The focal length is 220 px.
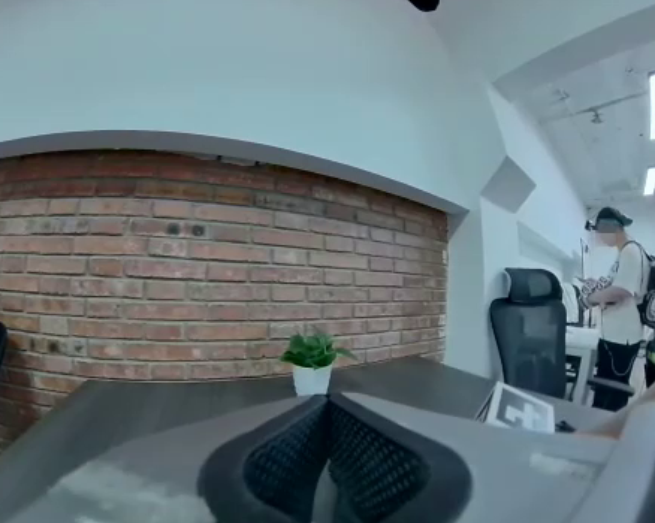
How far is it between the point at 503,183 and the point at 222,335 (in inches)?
51.20

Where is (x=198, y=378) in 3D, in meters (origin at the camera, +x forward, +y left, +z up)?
(0.542, 0.372, -0.335)

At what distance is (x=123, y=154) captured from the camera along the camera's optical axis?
49.9 cm

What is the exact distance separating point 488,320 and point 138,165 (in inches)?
55.63

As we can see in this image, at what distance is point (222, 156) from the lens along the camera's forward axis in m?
0.626

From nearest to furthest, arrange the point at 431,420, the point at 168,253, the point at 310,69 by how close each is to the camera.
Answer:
the point at 431,420
the point at 168,253
the point at 310,69

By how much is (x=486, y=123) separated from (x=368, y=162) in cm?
69.9

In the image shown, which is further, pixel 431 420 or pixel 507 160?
pixel 507 160

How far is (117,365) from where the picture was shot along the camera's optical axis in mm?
446

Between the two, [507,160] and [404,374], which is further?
[507,160]

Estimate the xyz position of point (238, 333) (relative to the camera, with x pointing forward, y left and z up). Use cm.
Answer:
(60.9, 26.0, -21.1)

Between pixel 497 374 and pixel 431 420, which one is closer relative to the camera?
pixel 431 420

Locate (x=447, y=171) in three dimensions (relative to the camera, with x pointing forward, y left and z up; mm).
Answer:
(868, -507, 387)

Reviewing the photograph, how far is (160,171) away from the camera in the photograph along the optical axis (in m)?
0.549

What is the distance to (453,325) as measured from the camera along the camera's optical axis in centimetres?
96.9

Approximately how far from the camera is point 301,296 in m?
0.703

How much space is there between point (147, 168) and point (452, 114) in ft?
4.175

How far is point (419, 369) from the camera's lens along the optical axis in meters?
0.714

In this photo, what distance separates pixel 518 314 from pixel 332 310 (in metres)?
0.836

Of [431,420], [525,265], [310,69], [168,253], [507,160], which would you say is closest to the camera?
[431,420]

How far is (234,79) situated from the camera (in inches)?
20.55

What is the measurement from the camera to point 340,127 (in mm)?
653

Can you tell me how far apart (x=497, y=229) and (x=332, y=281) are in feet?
2.803
